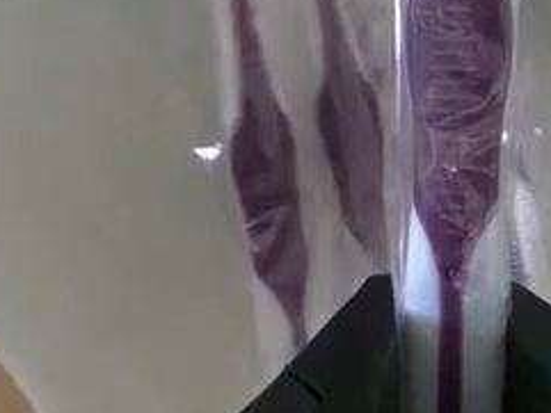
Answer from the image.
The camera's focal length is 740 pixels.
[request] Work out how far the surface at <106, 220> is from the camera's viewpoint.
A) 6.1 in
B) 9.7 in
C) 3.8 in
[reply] A)
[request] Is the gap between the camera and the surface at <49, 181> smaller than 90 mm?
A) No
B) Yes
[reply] A)
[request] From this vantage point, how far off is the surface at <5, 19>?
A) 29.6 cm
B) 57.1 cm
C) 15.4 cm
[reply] C)
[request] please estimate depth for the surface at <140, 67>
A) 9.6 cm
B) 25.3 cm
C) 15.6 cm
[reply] C)
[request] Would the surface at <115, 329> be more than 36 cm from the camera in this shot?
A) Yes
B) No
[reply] B)
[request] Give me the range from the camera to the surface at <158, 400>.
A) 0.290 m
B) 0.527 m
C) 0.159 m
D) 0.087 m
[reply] C)
